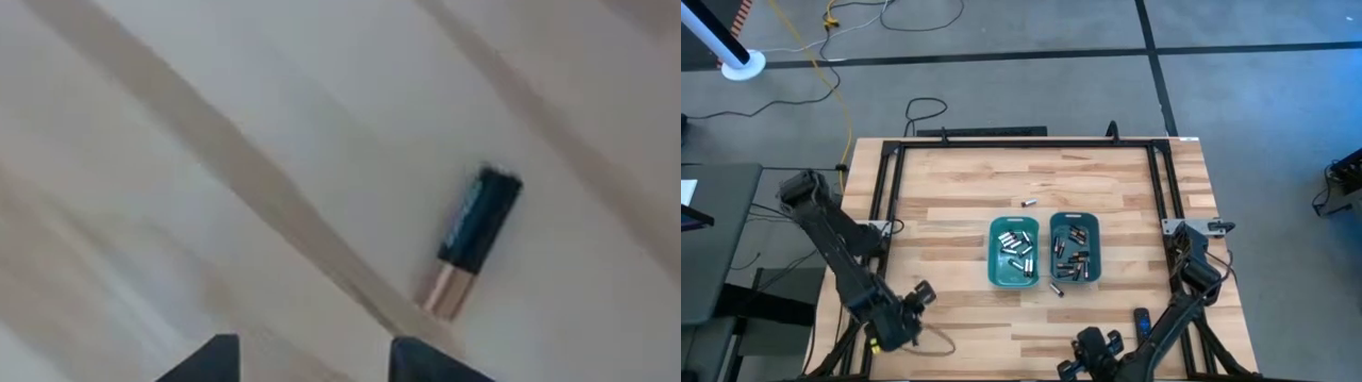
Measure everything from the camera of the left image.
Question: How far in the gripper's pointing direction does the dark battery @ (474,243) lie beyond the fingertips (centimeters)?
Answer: approx. 8.1 cm

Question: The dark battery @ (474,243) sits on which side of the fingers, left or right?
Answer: right

